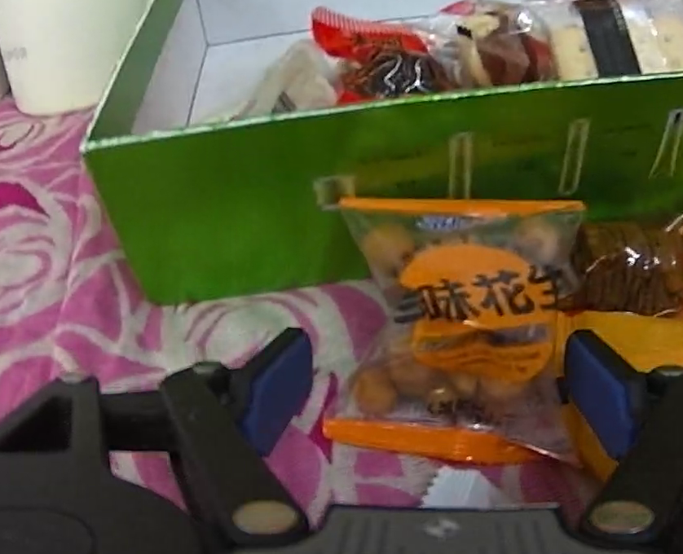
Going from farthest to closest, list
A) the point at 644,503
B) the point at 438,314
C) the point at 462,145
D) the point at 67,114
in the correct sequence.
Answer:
the point at 67,114
the point at 462,145
the point at 438,314
the point at 644,503

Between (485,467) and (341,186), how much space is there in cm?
8.8

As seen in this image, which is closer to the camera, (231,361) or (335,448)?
(335,448)

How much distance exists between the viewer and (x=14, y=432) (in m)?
0.081

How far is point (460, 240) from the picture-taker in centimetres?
15.1

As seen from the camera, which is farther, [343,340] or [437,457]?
[343,340]

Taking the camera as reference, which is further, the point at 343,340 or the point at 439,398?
the point at 343,340

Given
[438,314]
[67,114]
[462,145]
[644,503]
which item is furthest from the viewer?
[67,114]

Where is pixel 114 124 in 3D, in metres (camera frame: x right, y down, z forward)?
(-0.076, -0.047, 0.185)

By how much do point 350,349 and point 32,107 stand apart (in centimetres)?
26.5

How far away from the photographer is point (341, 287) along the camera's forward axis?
203 mm

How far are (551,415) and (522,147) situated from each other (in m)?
0.079

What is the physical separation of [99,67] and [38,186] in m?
0.093

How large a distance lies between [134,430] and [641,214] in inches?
7.15

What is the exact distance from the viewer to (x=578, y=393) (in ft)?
0.397

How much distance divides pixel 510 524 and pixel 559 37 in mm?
198

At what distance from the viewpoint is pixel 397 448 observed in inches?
6.02

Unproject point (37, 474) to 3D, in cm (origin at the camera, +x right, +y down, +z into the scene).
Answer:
(-3.9, 2.6, 6.8)

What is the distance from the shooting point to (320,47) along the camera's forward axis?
0.794ft

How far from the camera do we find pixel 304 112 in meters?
0.158

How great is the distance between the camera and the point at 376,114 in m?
0.160

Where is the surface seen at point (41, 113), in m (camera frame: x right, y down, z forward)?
(-0.185, -0.090, 0.325)

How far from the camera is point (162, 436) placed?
0.095m
